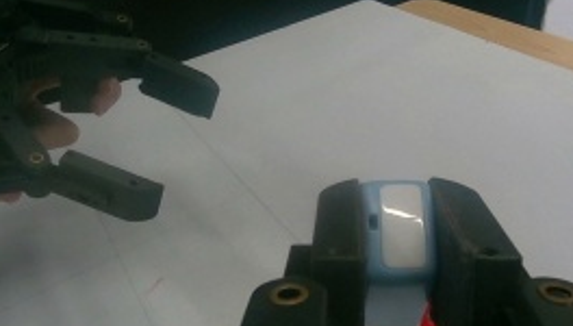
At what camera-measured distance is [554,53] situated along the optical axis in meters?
0.458

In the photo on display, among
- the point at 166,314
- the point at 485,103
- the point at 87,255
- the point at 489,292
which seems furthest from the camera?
the point at 485,103

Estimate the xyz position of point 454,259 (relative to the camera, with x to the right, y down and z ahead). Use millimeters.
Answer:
(28, 16, 75)

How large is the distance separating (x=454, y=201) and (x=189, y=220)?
0.818ft

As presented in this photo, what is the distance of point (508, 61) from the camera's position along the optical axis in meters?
0.424

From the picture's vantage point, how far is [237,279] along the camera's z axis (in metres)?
0.268

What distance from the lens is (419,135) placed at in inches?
13.82

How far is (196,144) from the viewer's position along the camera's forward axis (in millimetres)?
393

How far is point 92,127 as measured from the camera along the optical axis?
0.440 m

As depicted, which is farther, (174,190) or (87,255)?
(174,190)

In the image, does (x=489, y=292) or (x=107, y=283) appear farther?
(x=107, y=283)

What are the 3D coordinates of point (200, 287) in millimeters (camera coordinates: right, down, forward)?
(-47, 70, 268)

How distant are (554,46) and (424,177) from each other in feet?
0.921

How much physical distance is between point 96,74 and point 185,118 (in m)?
0.172

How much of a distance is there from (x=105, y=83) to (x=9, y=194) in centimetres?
8.3

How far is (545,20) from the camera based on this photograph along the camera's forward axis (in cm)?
159.0

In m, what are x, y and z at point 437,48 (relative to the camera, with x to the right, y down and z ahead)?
(0.152, -0.114, 0.465)

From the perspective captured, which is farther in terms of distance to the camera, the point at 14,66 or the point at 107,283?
the point at 107,283

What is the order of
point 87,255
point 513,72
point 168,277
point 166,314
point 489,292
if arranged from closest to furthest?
point 489,292 < point 166,314 < point 168,277 < point 87,255 < point 513,72

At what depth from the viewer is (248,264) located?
27.7 cm

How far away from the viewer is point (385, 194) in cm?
9.5

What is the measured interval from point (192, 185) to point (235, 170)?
3.2 cm

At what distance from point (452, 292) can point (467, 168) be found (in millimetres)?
252
